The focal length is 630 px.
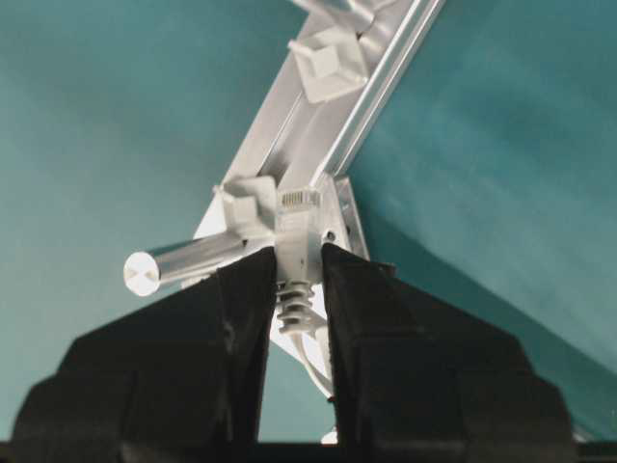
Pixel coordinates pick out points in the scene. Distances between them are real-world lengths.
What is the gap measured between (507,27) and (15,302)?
253 millimetres

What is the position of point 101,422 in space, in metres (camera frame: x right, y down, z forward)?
(-0.022, 0.020, 0.069)

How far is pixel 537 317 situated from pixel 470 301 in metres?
0.022

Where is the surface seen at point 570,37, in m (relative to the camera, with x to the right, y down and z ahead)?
(0.084, -0.064, 0.198)

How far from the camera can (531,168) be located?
0.680ft

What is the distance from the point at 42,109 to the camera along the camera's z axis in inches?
11.33

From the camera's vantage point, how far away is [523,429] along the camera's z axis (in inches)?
2.74

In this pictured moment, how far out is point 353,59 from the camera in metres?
0.191

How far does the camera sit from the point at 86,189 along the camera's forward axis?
283mm

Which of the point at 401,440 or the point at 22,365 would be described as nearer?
the point at 401,440

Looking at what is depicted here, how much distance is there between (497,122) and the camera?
0.209m

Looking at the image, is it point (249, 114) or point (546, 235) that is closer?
point (546, 235)

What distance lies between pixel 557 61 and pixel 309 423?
16.1cm

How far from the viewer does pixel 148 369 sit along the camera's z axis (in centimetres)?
7.8

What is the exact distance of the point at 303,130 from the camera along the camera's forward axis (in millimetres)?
204

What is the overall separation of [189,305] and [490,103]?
14.8 cm

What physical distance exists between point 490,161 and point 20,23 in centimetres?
22.0

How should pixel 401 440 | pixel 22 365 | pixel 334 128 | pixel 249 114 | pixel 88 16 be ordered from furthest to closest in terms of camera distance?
1. pixel 22 365
2. pixel 88 16
3. pixel 249 114
4. pixel 334 128
5. pixel 401 440

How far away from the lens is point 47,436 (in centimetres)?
6.8

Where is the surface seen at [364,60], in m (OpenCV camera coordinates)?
(0.018, -0.055, 0.192)

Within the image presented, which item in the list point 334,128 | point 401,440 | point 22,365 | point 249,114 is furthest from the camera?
point 22,365

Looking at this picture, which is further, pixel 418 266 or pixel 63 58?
pixel 63 58

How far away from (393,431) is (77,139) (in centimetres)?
24.9
